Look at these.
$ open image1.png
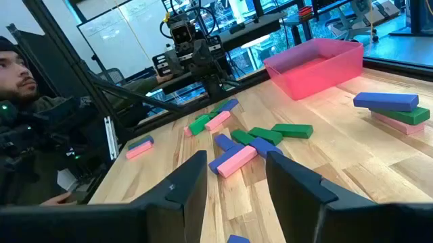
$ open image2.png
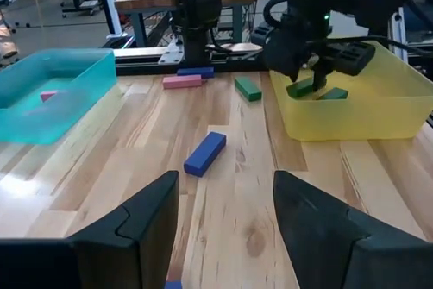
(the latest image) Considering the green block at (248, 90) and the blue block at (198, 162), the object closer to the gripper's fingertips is the blue block.
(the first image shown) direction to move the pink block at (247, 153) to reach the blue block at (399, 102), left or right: right
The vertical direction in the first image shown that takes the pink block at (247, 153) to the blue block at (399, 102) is up.
